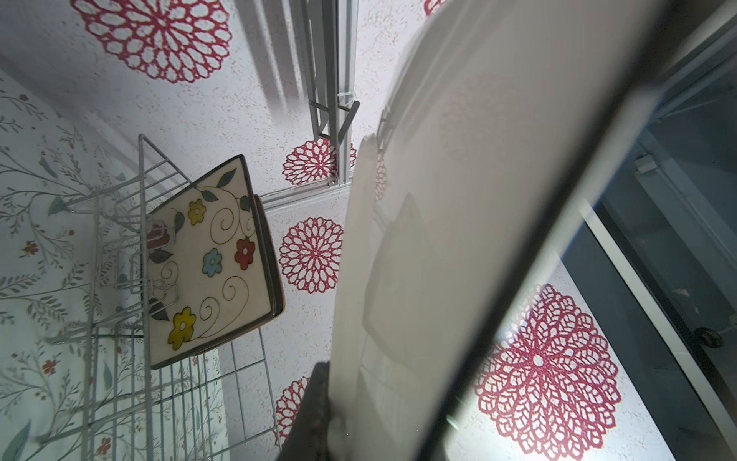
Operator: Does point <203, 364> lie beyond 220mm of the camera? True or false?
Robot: true
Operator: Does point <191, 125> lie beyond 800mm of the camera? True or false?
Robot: false
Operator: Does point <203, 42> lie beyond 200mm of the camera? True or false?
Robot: true
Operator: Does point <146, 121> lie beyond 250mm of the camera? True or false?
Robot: true
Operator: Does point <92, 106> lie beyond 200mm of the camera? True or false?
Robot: true
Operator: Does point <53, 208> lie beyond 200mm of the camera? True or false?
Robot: true
